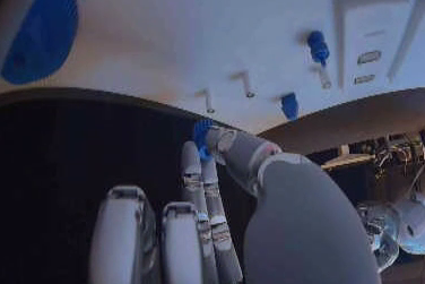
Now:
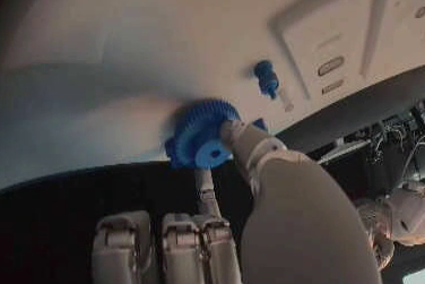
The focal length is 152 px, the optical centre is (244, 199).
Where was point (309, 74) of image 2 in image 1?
[350, 58]
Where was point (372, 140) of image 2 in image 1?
[377, 156]
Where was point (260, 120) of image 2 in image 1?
[292, 95]
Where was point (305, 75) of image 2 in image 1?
[347, 58]
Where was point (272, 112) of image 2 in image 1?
[306, 89]
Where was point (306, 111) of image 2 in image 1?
[333, 100]
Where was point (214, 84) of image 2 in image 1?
[271, 36]
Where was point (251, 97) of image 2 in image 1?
[294, 65]
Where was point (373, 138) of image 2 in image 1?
[378, 154]
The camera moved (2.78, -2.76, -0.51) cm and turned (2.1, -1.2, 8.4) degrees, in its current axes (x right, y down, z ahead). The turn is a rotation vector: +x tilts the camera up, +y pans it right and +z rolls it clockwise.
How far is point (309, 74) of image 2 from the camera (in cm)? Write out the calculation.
Same point in image 1: (350, 58)
Lens distortion: too large to triangulate
Depth: about 9.8 cm
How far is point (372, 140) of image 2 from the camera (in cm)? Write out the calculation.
Same point in image 1: (377, 156)
Lens distortion: too large to triangulate
Depth: about 104.0 cm
